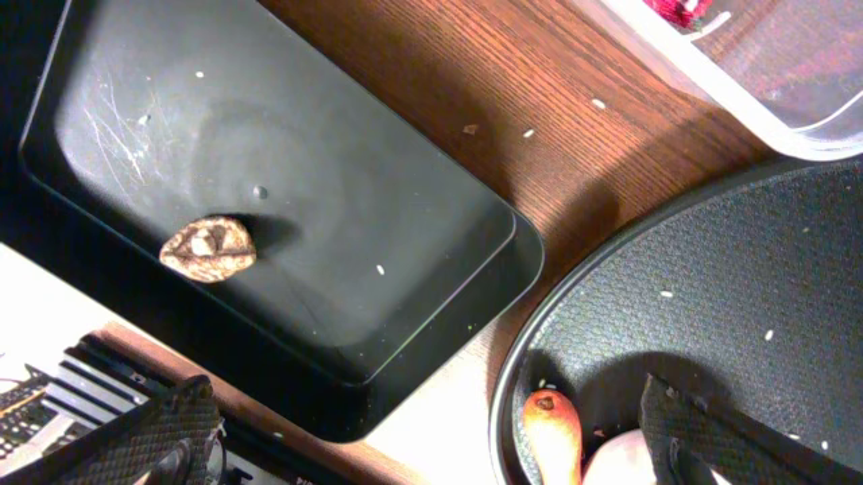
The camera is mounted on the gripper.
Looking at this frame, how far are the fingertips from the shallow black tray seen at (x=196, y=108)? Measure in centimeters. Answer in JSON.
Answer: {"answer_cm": 20.9}
